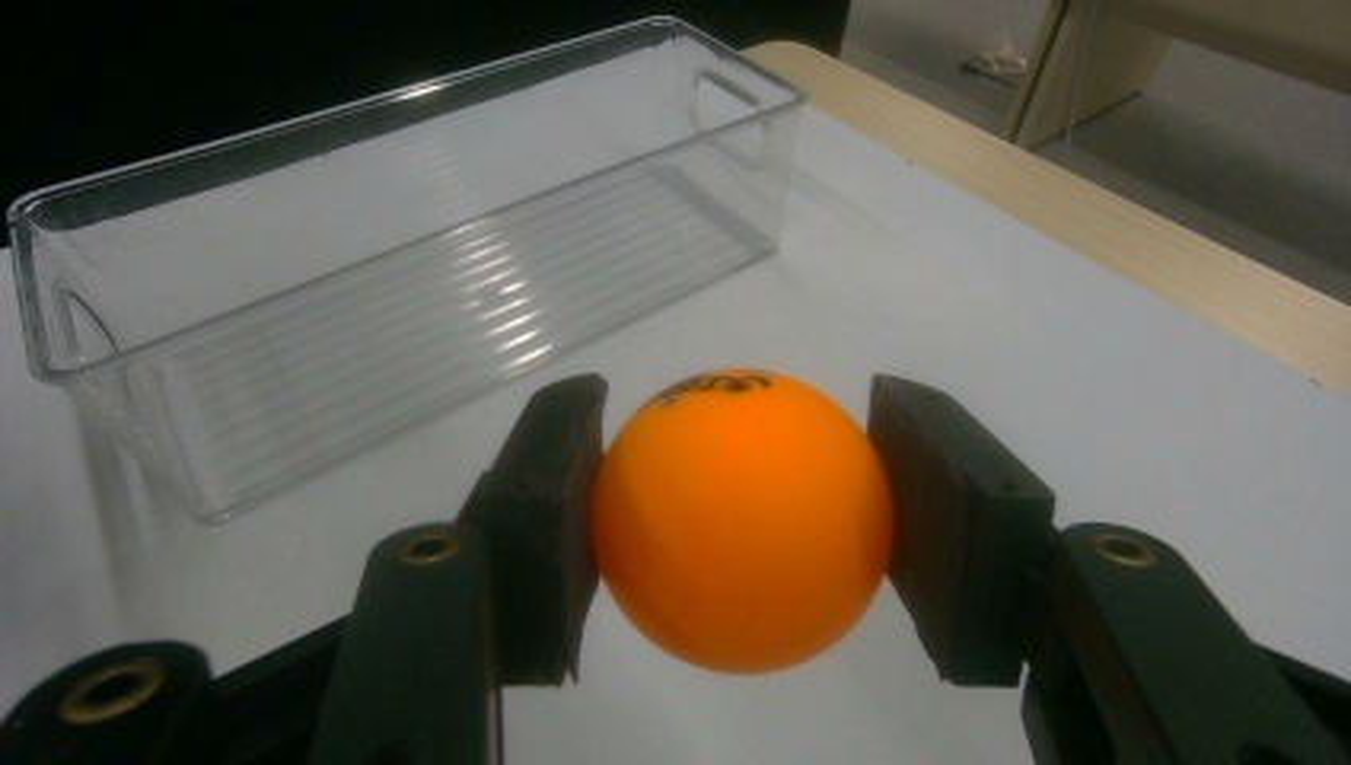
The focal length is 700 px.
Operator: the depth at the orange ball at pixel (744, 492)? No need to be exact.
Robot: Maybe 7 centimeters.
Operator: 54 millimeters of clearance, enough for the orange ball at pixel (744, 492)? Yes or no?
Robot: yes
